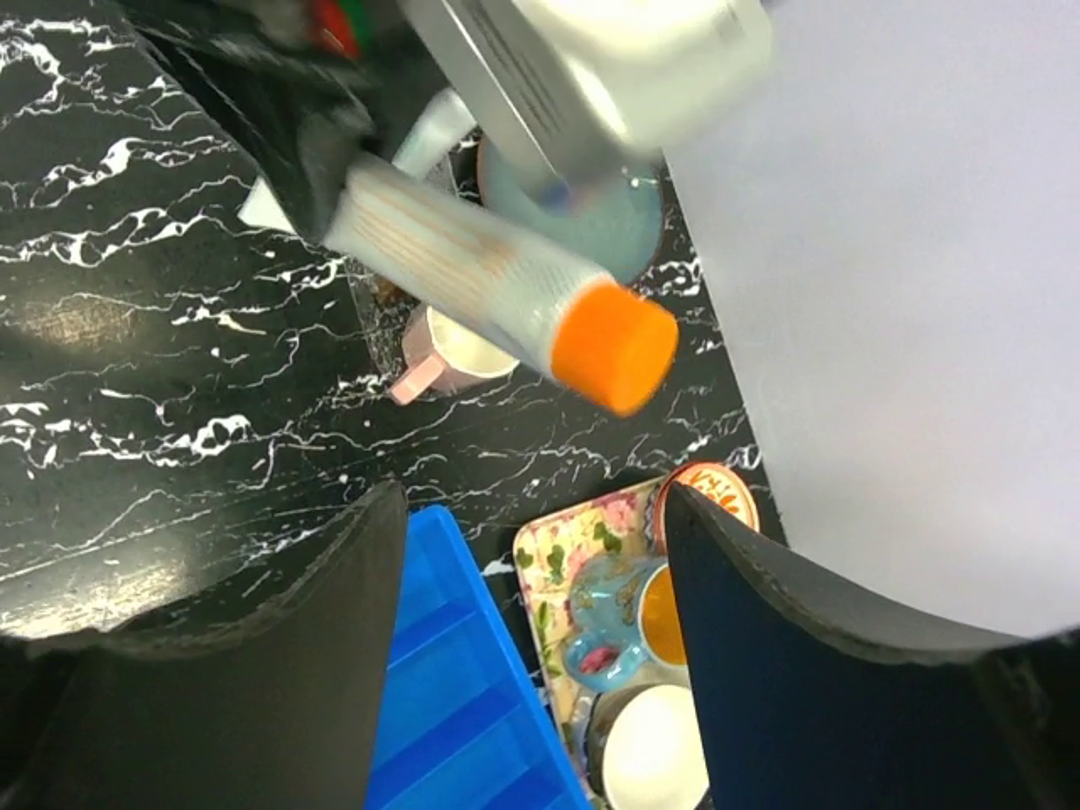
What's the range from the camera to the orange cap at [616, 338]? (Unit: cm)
15.1 cm
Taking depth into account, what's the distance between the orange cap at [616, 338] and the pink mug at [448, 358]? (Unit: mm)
325 mm
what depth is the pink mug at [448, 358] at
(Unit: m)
0.464 m
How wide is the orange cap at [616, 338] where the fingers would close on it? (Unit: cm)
3.0 cm
